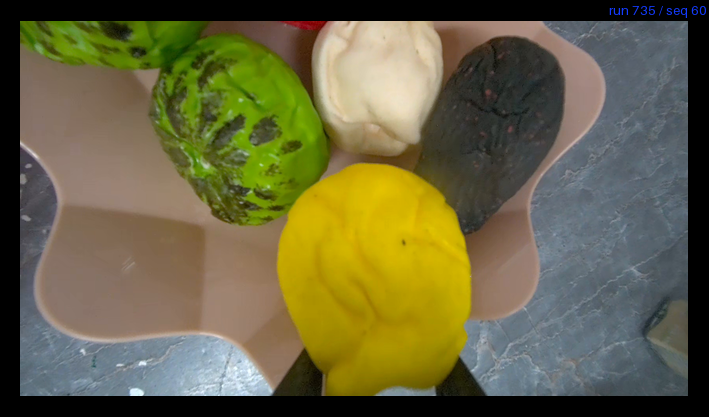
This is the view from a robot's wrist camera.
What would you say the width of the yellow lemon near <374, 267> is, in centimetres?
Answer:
Approx. 5.3 cm
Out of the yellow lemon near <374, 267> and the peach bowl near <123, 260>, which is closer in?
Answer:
The yellow lemon
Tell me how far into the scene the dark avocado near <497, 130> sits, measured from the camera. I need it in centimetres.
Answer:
Approx. 10.3 cm
